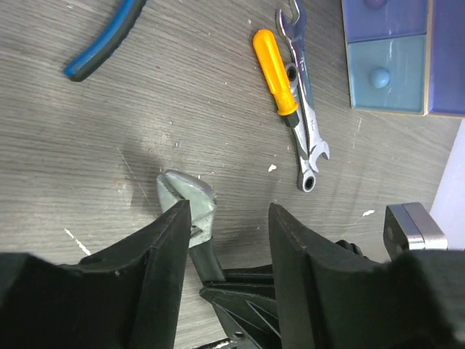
Input: With the gripper opened to 12 centimeters, will the light-blue drawer near <385, 73> fit between the fingers?
Output: Yes.
Input: Say which is more distant from the camera: the silver spanner or the orange-handled screwdriver.
Output: The silver spanner.
Input: I'd like the distance from the camera to the light-blue drawer near <385, 73>. Round it.
Output: 28 centimeters.
Input: The blue drawer near <381, 18> — depth? Round it.
Output: 26 centimeters.
